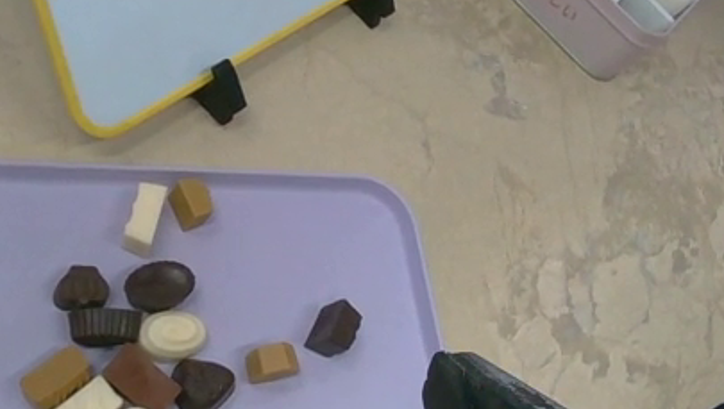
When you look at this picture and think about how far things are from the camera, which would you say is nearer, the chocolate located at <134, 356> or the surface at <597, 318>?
the chocolate located at <134, 356>

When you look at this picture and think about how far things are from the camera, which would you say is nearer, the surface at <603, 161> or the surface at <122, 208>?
the surface at <122, 208>

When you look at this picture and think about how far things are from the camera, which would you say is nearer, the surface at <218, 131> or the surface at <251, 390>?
the surface at <251, 390>

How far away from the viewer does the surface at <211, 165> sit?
45.0 cm

